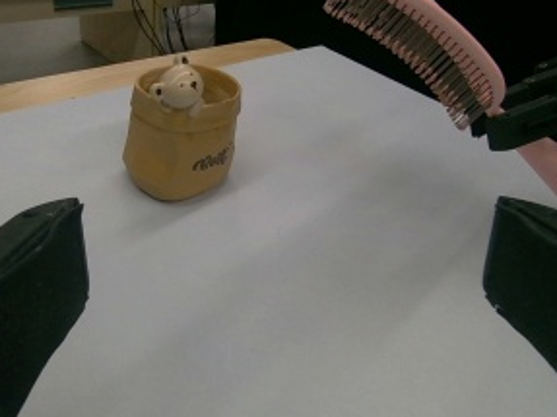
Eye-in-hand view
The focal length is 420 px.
[INFO] required jaw opening for the pot at <183, 146>: 73 millimetres
[INFO] farther from viewpoint the pot at <183, 146> vs the brush at <412, 33>: The pot
